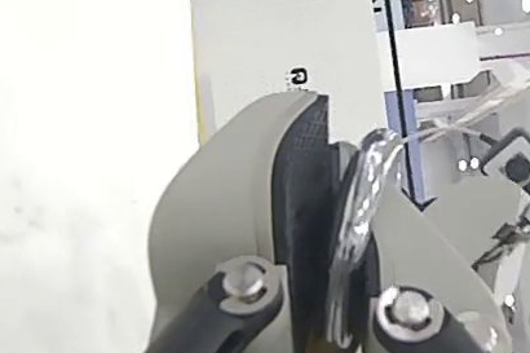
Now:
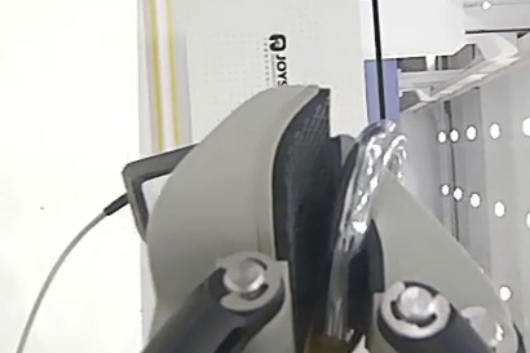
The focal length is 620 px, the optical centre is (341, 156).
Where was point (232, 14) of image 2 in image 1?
[254, 51]
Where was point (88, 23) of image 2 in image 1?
[151, 45]
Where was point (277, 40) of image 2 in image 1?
[298, 74]
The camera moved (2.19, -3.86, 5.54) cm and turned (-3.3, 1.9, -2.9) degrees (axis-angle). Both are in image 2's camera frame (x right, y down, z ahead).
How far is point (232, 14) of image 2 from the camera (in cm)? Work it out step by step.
Match in image 1: (254, 51)
Lens distortion: small
Corrected for the turn = (254, 51) rotated by (3.3, -1.9, 2.9) degrees = (238, 8)
Disparity in x = 238 - 232 = 6 px, too small to triangulate
Estimated depth: about 345.6 cm
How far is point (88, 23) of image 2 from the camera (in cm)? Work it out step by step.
Match in image 1: (151, 45)
Lens distortion: small
Corrected for the turn = (151, 45) rotated by (3.3, -1.9, 2.9) degrees = (133, -4)
Disparity in x = 133 - 88 = 45 px
Pixels from centre = 133 - 341 = -208 px
Depth = (focal length * move right - pixels from centre * move ahead) / disparity = (620 * 2.19 - (-208) * 5.54) / 45 = (1357.8 - (-1152.32)) / 45 = 2510.12 / 45 = 55.8 cm
